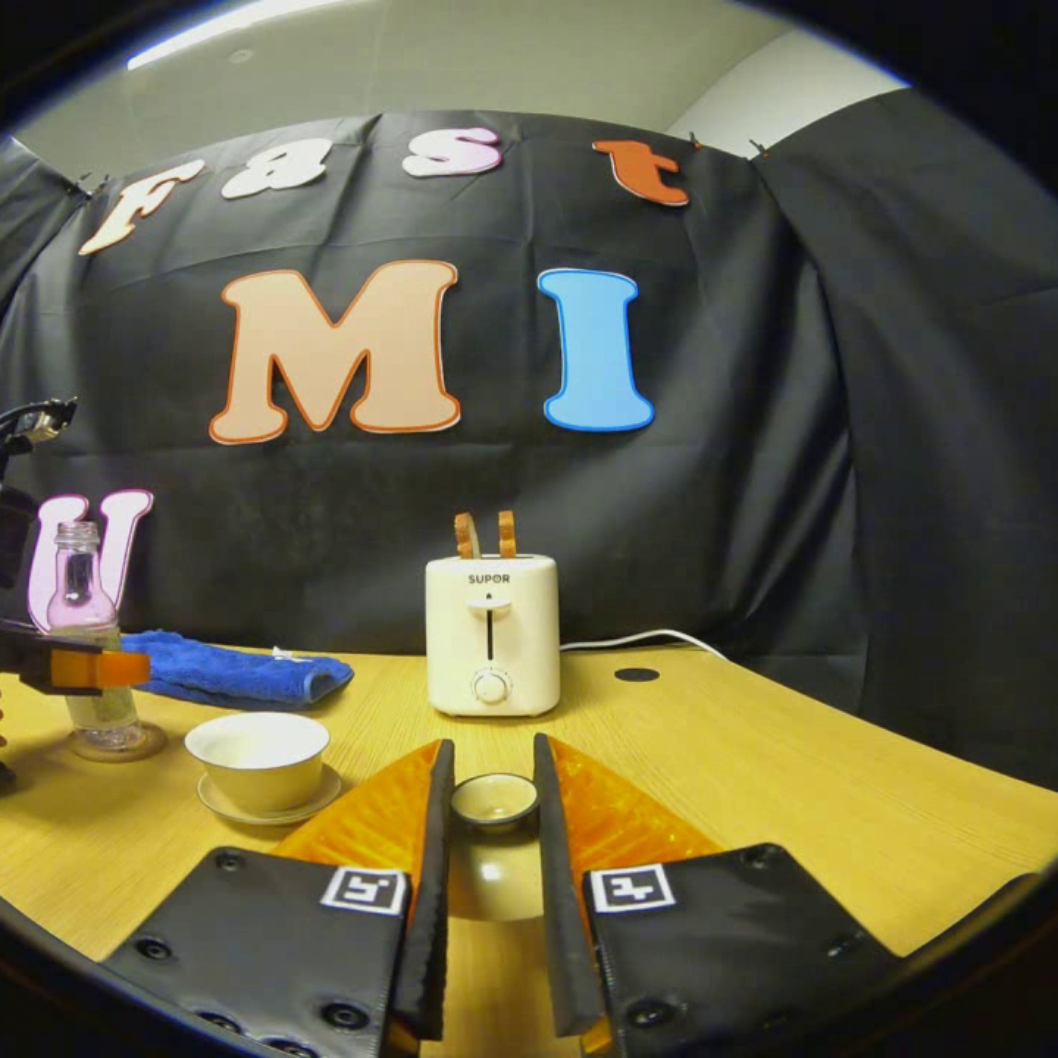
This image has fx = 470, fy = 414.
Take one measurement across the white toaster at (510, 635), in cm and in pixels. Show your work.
Actual size ~ 13.2 cm
Edge pixels: (426, 635), (559, 635)
Size in pixels = 559 - 426 = 133 px
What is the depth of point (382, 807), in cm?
9.9
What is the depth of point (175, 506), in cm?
68.5
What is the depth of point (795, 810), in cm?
21.1
